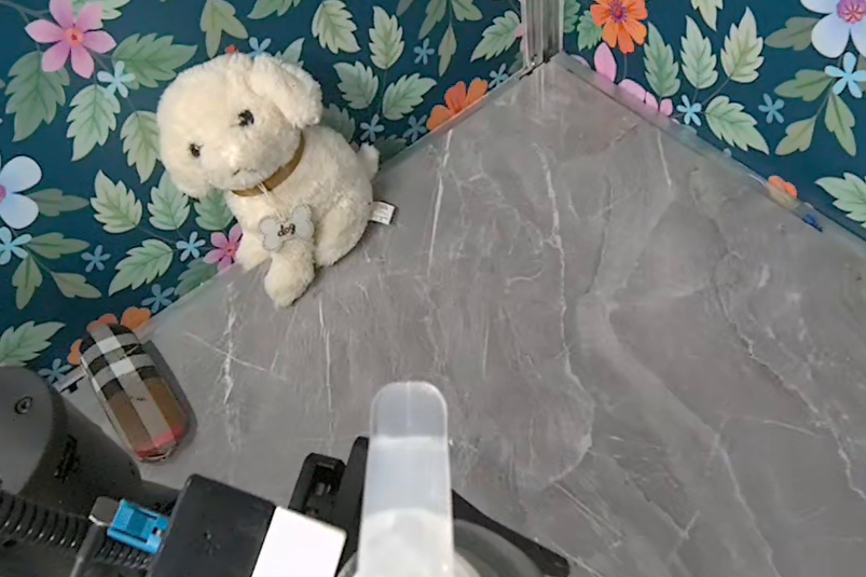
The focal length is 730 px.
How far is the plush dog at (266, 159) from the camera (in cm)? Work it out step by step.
Real span ≈ 22.6 cm
Edges: (188, 69), (347, 253)
Apparent span = √((347 - 188)² + (253 - 69)²) = 243 px
Distance = focal length · real span / apparent span = 730 · 22.6 / 243 = 67.9 cm
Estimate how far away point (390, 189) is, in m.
0.82
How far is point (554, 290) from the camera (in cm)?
70.8
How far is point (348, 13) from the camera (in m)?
0.76
